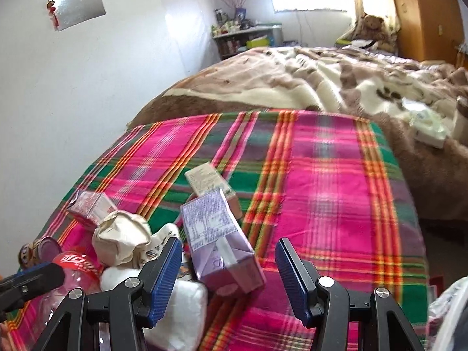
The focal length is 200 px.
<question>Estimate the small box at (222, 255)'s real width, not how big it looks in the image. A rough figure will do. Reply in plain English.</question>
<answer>Best guess: 4 cm.</answer>
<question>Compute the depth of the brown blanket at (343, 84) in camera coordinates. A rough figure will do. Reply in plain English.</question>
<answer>It's about 52 cm away.</answer>
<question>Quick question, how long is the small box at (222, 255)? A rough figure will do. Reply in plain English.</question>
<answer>8 cm, roughly.</answer>
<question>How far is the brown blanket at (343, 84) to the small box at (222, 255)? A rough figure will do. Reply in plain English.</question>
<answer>~69 cm</answer>
